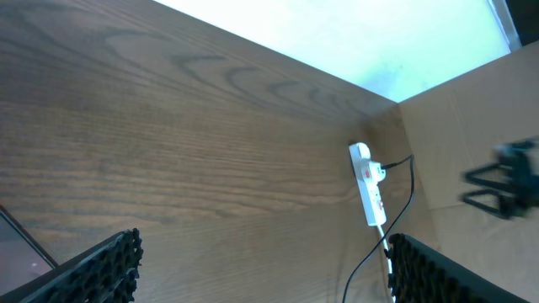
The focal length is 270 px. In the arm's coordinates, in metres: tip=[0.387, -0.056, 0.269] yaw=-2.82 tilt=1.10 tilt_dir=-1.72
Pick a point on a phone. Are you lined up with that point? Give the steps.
Phone: pixel (27, 262)
Where the gripper would land if it went straight down: (92, 271)
Gap right in the picture ~ -0.056 m
Gap up in the picture ~ 0.006 m
Picture right, in the arm's axes = (cos(yaw), sin(yaw)) = (cos(-2.82), sin(-2.82)) = (-0.949, -0.316)
Picture up, in the arm's axes = (-sin(yaw), cos(yaw)) = (0.316, -0.949)
Move = gap right * picture right + gap up * picture up = -0.056 * (-0.949, -0.316) + 0.006 * (0.316, -0.949) = (0.055, 0.012) m
New position = tip + move = (0.387, -0.056) + (0.055, 0.012) = (0.442, -0.044) m
Distance to move = sqrt(0.055**2 + 0.012**2) = 0.056 m
Lined up (within 0.02 m)? 0.056 >= 0.02, so no
